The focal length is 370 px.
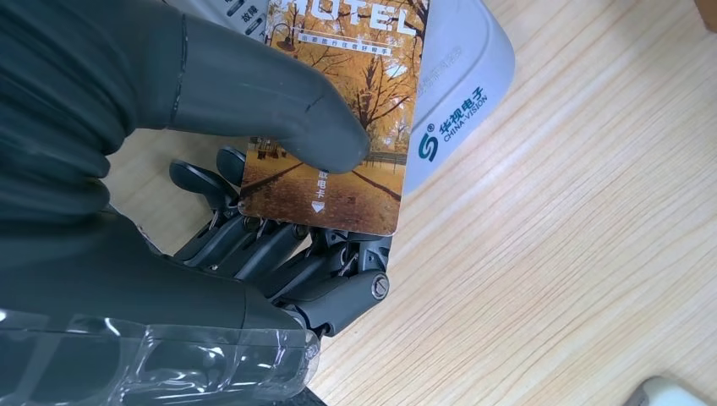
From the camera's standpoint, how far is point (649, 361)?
219mm

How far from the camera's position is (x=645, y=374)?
8.69 inches

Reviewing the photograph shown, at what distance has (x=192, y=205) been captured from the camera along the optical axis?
172 mm

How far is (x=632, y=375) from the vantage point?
0.722 ft

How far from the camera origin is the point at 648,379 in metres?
0.22

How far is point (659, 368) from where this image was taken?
0.22 m
